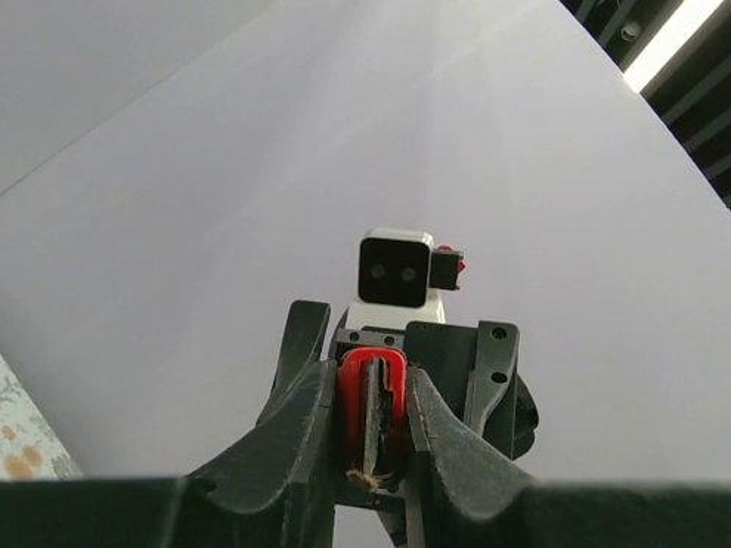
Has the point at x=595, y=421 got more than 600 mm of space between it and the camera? yes
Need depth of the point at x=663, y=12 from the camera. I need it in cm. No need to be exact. about 239 cm
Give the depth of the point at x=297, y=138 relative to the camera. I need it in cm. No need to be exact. about 88 cm
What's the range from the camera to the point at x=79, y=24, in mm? about 734 mm
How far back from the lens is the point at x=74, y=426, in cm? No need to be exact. about 81 cm
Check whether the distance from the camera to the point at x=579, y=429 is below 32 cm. no
